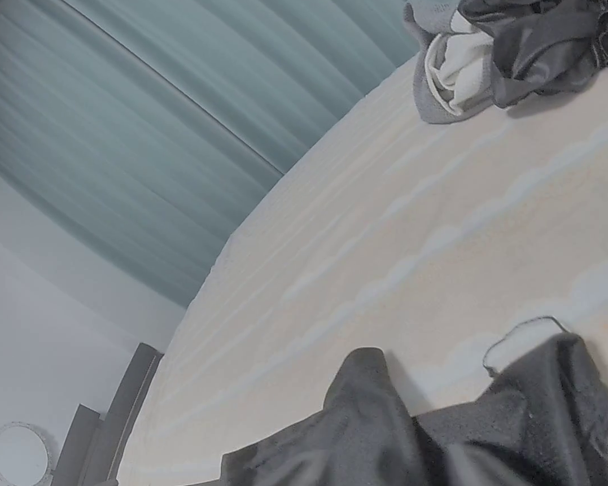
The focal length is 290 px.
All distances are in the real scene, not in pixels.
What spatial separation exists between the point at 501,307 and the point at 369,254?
12.2 centimetres

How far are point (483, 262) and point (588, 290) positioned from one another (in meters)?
0.052

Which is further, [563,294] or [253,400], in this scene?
[253,400]

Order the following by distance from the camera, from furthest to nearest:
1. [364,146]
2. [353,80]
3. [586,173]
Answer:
[353,80]
[364,146]
[586,173]

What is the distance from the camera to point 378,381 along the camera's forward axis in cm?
10.1

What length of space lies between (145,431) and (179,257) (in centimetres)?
171.3

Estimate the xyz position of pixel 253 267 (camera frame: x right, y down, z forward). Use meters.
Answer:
(-0.092, 0.043, 0.544)

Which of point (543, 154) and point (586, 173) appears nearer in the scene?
point (586, 173)

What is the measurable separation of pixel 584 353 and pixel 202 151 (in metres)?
1.825

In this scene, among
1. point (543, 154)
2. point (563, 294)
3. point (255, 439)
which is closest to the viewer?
point (563, 294)

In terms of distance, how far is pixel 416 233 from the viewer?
0.180 metres

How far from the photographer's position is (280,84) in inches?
54.13

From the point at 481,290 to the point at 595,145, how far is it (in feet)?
0.327

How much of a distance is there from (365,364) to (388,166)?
9.74 inches

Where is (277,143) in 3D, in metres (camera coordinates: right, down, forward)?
(-0.148, -0.517, 1.554)

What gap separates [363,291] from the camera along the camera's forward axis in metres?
0.188

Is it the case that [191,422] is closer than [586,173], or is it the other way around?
[586,173]

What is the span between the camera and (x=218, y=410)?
27.8 centimetres

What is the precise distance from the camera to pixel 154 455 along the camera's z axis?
42.3cm

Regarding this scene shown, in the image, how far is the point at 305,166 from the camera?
91.2cm

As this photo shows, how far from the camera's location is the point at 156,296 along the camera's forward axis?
2.507m

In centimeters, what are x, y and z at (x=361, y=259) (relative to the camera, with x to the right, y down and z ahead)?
(4.3, 1.2, 21.9)

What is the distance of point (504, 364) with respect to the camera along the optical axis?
80mm
